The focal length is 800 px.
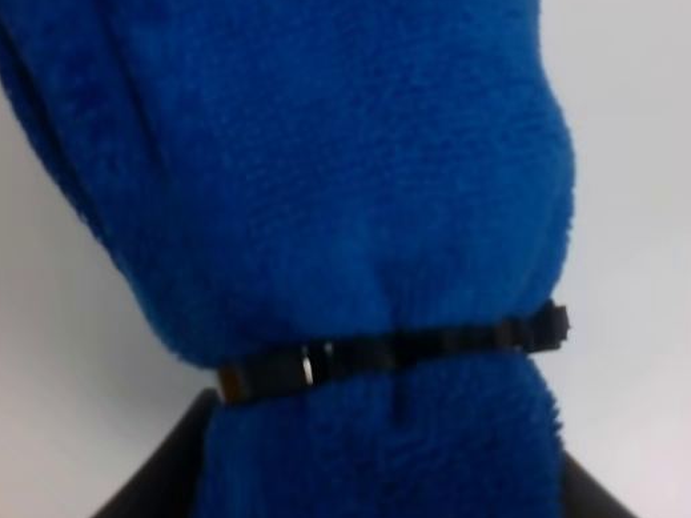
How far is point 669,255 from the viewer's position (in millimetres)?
238

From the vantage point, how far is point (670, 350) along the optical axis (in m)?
0.237

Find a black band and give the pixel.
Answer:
(392, 352)

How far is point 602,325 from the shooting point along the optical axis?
23.3 cm

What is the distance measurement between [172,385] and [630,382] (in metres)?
0.129

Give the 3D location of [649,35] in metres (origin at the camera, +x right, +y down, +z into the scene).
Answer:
(0.089, -0.066, 0.239)

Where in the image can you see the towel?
(305,155)

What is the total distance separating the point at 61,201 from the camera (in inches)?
7.96

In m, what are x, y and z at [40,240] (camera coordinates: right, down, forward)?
(-0.077, -0.005, 0.201)

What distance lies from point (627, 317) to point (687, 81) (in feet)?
0.237

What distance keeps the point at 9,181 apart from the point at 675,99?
0.615ft

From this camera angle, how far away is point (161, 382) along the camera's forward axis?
0.678 ft

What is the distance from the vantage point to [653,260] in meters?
0.237

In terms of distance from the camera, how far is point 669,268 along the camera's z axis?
23.8 centimetres

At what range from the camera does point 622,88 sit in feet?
0.777
